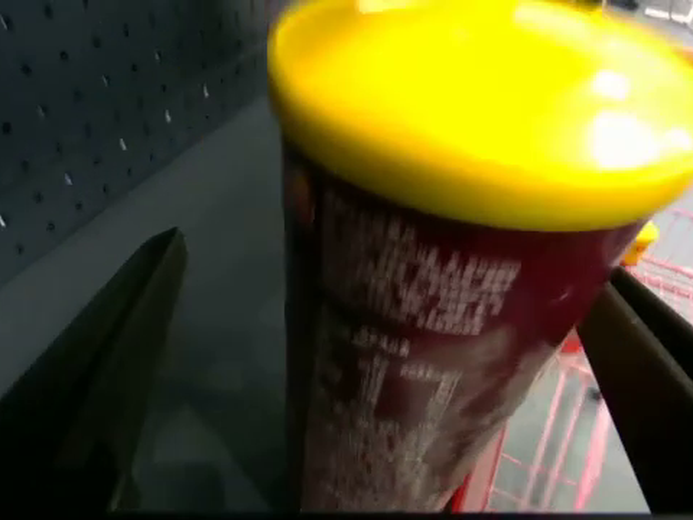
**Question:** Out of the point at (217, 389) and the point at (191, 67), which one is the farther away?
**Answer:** the point at (191, 67)

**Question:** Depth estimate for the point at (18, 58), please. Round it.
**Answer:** 26 centimeters

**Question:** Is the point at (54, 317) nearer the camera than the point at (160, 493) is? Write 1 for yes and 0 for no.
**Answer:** 0

